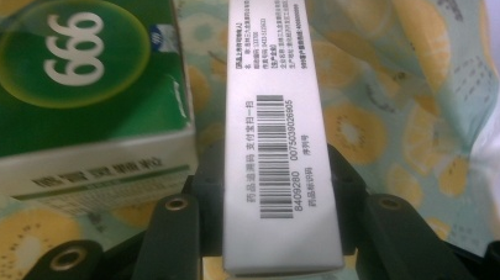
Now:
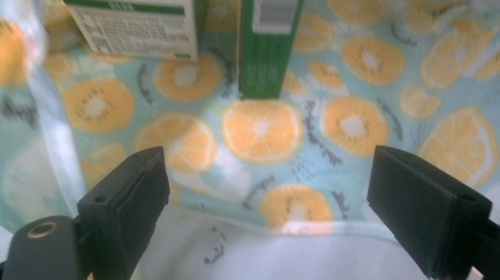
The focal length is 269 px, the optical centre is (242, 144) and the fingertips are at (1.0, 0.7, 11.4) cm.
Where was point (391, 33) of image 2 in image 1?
[369, 98]
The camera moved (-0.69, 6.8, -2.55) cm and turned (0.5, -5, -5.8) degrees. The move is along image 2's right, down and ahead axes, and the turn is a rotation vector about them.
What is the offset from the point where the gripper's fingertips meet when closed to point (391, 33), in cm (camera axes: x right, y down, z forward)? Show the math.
Same point in image 1: (369, 98)
Lens distortion: small
Without the rotation = (369, 98) rotated by (-0.5, 5, 5.8) degrees = (403, 113)
Disparity in y = 113 − 33 = 80 px
Pixels from centre = 113 − 144 = -31 px
Depth = (focal length × move down − pixels from centre × move ahead) / disparity = (269 × 6.8 − (-31) × (-2.55)) / 80 = (1829.2 − 79.05) / 80 = 1750.15 / 80 = 21.9 cm
Right of the camera ≈ 12.3 cm
Down from the camera ≈ -9.1 cm
From the fingertips = (right, down, depth) − fingertips = (12.3, -9.1, 21.9) − (1.0, 0.7, 11.4) = (11.3, -9.8, 10.5) cm
Is that point where the fingertips would close? no
